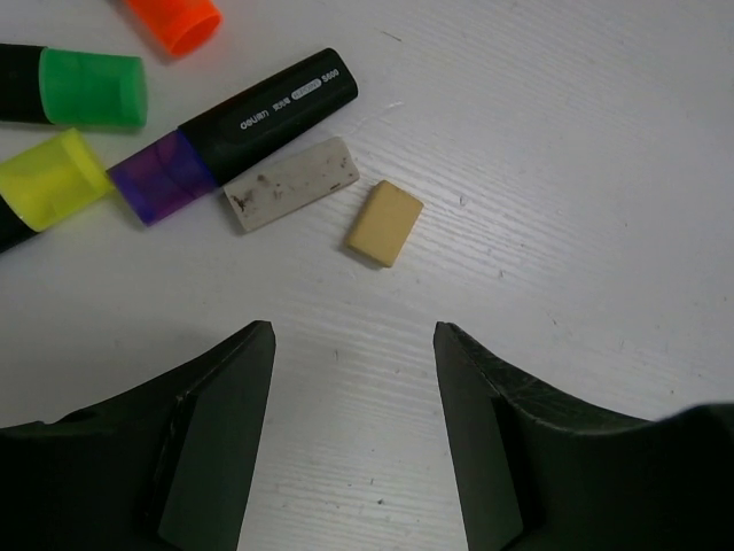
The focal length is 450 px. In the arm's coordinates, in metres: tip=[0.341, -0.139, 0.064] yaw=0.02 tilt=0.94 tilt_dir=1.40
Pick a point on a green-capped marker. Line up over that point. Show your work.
Green-capped marker: pixel (92, 90)
Going straight down, the gripper lands at: (327, 321)
Offset right in the picture ≈ -0.088 m
Offset up in the picture ≈ 0.087 m
Picture right, in the arm's axes = (cos(yaw), sin(yaw)) = (cos(0.02), sin(0.02)) = (1.000, 0.020)
Picture up, in the arm's axes = (-sin(yaw), cos(yaw)) = (-0.020, 1.000)
Move = offset right * picture right + offset up * picture up = -0.088 * (1.000, 0.020) + 0.087 * (-0.020, 1.000) = (-0.090, 0.085) m
New position = tip + move = (0.341, -0.139) + (-0.090, 0.085) = (0.251, -0.054) m
Distance to move = sqrt((-0.090)^2 + 0.085^2) = 0.124 m
Lined up to begin with (within 0.02 m)? 0.124 >= 0.02, so no
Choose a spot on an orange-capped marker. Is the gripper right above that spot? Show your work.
Orange-capped marker: pixel (171, 22)
Going straight down, the gripper lands at: (327, 321)
Offset right in the picture ≈ -0.063 m
Offset up in the picture ≈ 0.116 m
Picture right, in the arm's axes = (cos(yaw), sin(yaw)) = (cos(0.02), sin(0.02)) = (1.000, 0.020)
Picture up, in the arm's axes = (-sin(yaw), cos(yaw)) = (-0.020, 1.000)
Move = offset right * picture right + offset up * picture up = -0.063 * (1.000, 0.020) + 0.116 * (-0.020, 1.000) = (-0.065, 0.115) m
New position = tip + move = (0.341, -0.139) + (-0.065, 0.115) = (0.276, -0.024) m
Distance to move = sqrt((-0.065)^2 + 0.115^2) = 0.132 m
Lined up (within 0.02 m)? 0.132 >= 0.02, so no
